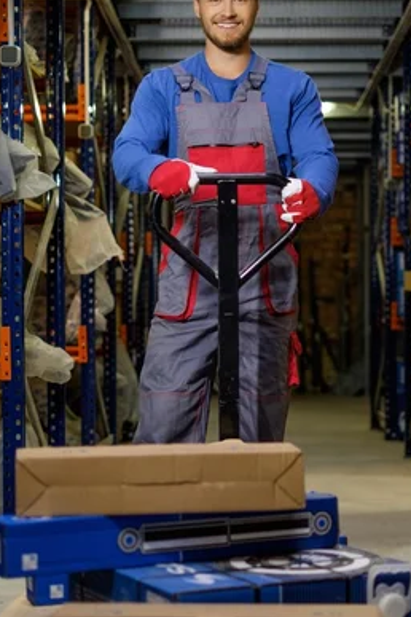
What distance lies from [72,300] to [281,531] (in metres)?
5.70

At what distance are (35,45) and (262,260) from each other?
18.0ft

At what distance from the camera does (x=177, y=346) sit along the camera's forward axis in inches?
167

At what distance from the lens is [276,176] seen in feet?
12.3

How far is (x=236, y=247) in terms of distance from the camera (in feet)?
12.1

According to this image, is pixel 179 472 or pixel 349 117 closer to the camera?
pixel 179 472

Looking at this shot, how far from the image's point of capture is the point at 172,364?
4.25 meters

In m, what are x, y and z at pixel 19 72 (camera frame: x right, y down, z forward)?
(-0.83, -1.06, 6.01)

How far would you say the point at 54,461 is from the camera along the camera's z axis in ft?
10.0

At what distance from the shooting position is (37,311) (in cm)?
852

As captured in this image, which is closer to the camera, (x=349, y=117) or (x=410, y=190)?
(x=410, y=190)

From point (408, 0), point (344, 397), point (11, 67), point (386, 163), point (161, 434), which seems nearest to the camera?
point (161, 434)

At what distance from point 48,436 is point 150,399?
3.39 meters

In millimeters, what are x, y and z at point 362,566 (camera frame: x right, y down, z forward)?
(370, 609, 3110)

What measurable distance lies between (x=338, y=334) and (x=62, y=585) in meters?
18.3

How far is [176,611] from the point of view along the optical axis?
2.75 metres

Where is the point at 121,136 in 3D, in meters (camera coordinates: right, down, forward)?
(-0.27, -0.55, 4.26)

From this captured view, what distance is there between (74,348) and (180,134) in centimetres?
417

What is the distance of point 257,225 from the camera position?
4.19 m

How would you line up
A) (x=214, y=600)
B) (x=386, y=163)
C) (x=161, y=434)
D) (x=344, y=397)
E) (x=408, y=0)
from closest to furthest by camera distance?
(x=214, y=600)
(x=161, y=434)
(x=408, y=0)
(x=386, y=163)
(x=344, y=397)

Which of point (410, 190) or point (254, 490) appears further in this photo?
point (410, 190)

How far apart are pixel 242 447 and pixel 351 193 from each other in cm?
1857

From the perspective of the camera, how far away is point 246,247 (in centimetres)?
419
